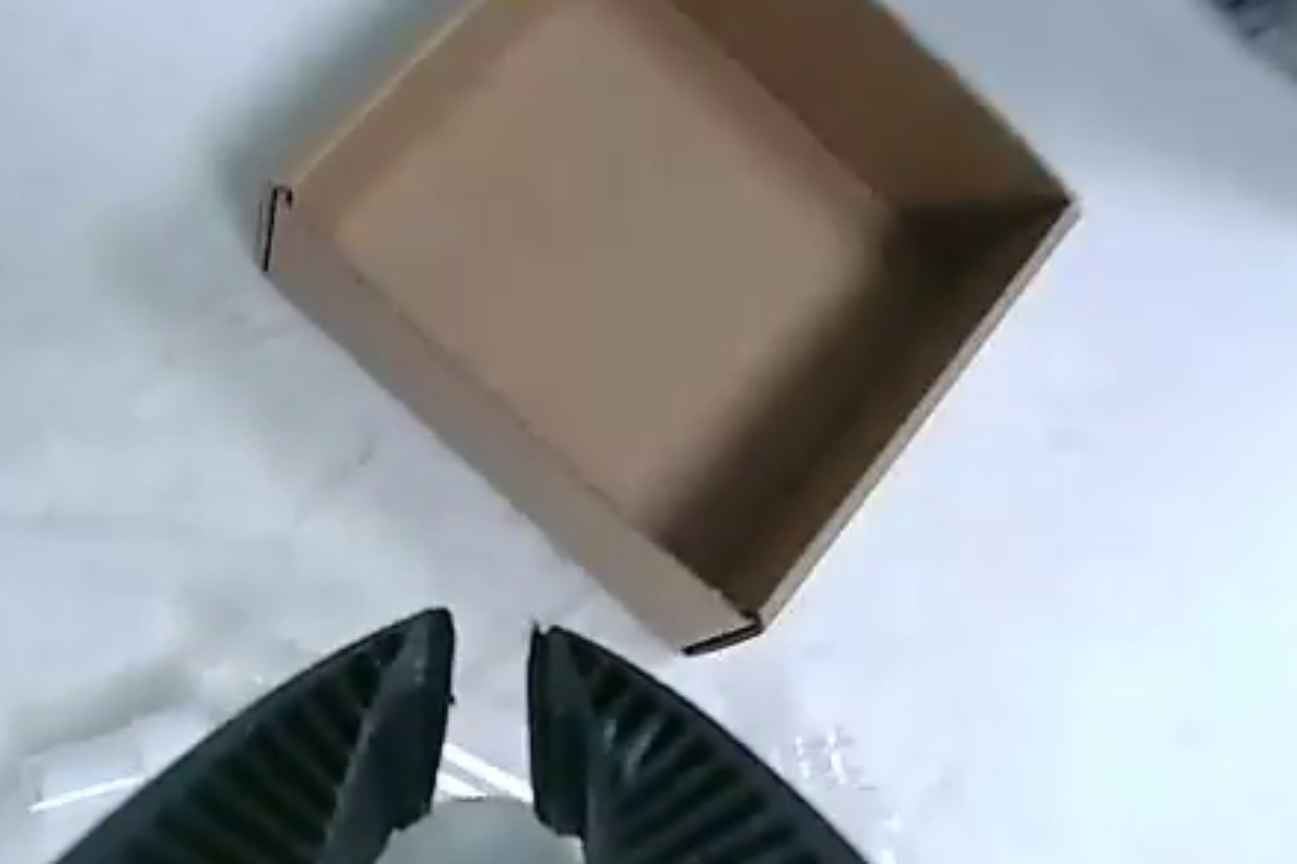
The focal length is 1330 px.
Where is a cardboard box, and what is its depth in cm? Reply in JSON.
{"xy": [626, 278], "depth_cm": 37.4}
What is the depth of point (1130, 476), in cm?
40.0
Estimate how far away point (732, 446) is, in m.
0.37
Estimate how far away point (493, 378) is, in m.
0.35
